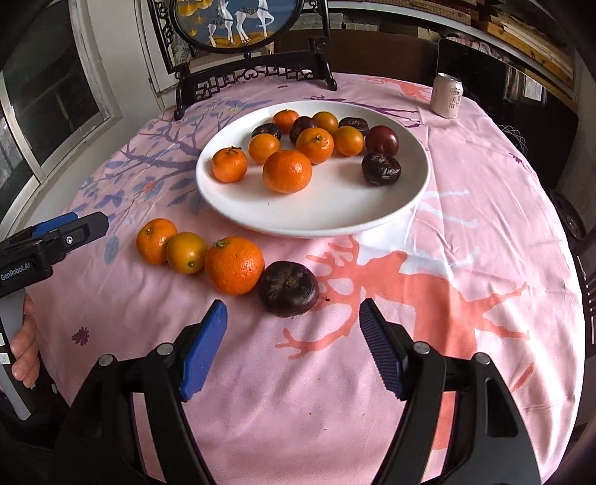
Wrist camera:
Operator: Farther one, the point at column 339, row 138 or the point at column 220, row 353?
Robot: That would be the point at column 339, row 138.
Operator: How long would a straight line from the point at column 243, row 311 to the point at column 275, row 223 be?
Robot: Estimated: 80mm.
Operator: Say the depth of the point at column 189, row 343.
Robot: Roughly 77mm from the viewpoint.
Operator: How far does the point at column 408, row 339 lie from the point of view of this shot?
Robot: Around 78mm.
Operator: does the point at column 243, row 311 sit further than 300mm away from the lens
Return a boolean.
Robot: False
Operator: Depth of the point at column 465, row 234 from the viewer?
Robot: About 179mm from the camera.
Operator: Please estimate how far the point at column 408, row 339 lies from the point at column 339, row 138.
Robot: It comes to 220mm.
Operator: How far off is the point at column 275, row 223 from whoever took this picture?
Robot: Its depth is about 199mm.
